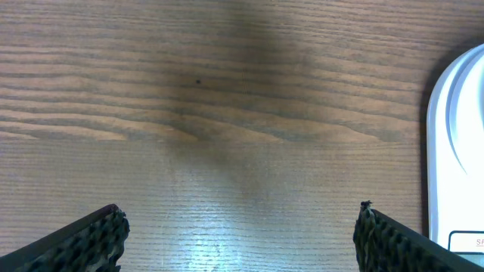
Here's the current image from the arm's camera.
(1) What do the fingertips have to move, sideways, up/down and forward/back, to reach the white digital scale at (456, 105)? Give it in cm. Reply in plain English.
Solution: Go 16.9 cm to the right, 0.9 cm up and 11.4 cm forward.
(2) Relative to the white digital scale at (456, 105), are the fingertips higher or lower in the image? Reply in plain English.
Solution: The fingertips are lower in the image.
